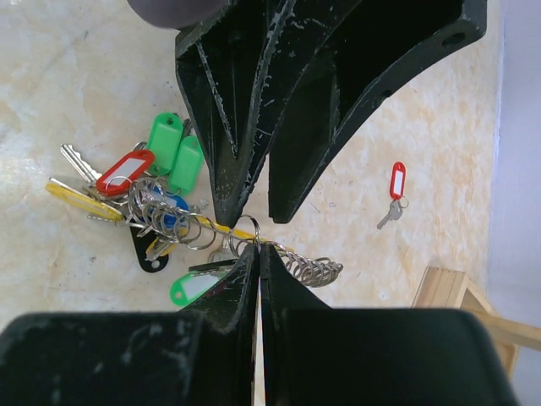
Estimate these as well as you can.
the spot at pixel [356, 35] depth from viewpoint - 13 cm
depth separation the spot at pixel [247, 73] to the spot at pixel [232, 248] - 14 cm
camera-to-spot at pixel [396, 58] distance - 12 cm
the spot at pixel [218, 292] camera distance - 9 cm
